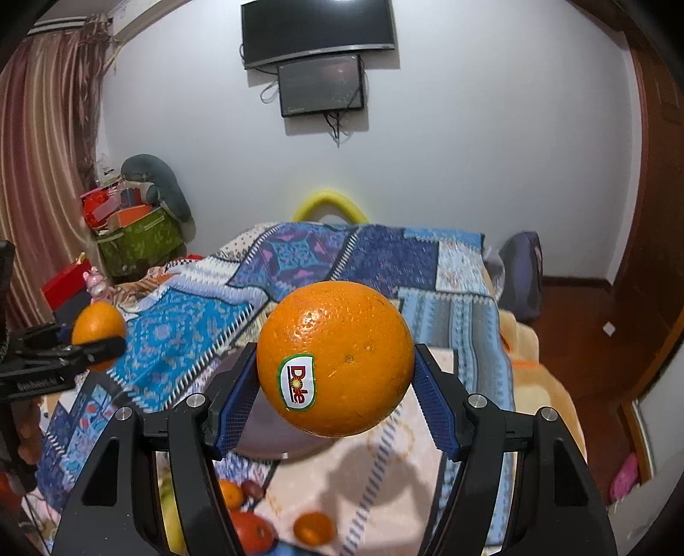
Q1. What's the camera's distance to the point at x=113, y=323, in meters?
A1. About 0.160m from the camera.

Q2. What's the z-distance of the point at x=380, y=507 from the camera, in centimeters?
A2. That's 18.2cm.

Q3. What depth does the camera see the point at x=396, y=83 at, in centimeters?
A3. Somewhere near 94.9cm.

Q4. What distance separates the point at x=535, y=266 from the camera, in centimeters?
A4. Around 106.2cm.

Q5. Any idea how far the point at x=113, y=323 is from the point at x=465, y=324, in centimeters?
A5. 46.7cm or so.

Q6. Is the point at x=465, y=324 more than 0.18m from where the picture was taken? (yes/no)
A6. yes

